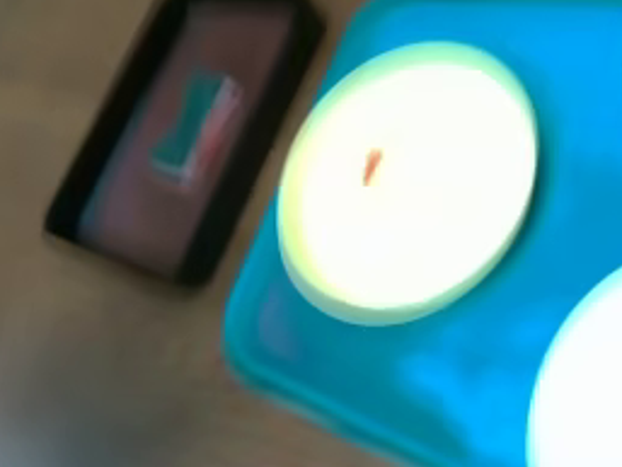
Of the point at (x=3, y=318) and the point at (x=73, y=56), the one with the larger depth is the point at (x=73, y=56).
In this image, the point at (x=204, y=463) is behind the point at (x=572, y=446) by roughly 0.139m.
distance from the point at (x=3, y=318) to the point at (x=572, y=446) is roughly 0.523m
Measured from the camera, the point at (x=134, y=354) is 0.615m away.
